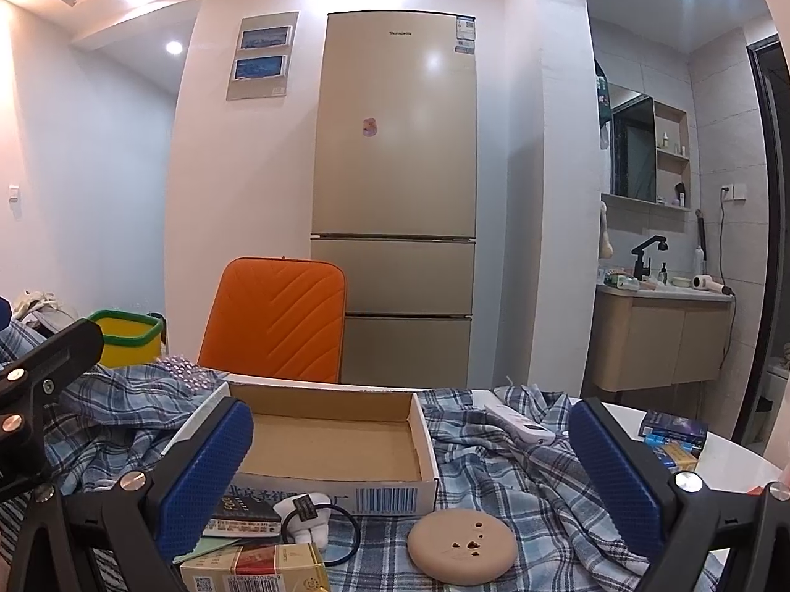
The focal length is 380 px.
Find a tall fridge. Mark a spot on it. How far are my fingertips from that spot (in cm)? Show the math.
Where the fingertips would meet: at (415, 394), depth ≈ 12.9 cm
Tall fridge: at (396, 120), depth ≈ 110.3 cm
Ahead = object depth − fingertip depth = 110.3 − 12.9 = 97.4 cm
Right of the fingertips ≈ -4.8 cm
Down from the fingertips ≈ -56.8 cm
Total distance = √(ahead² + right² + down²) = √(97.4² + (-4.8)² + (-56.8)²) = 112.9 cm
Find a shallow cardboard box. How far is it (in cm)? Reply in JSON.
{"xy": [358, 446], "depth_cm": 38.5}
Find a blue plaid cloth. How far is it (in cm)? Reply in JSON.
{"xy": [554, 535], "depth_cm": 24.3}
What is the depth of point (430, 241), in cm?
115.6
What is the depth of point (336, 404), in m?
0.44
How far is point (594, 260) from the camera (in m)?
1.26
